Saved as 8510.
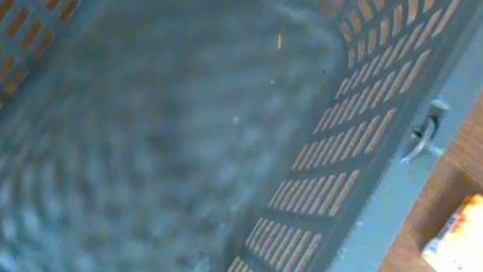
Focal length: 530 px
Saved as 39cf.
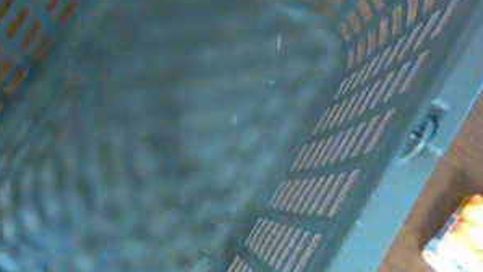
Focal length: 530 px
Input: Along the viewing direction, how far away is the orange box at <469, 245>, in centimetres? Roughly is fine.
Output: The depth is 46cm.
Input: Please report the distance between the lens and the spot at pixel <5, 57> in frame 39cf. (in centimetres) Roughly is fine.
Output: 43cm, roughly.
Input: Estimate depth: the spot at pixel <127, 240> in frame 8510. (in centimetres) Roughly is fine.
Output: 46cm.
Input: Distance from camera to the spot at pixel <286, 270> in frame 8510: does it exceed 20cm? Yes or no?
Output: yes
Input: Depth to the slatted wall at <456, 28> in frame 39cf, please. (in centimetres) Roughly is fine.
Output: Around 23cm.
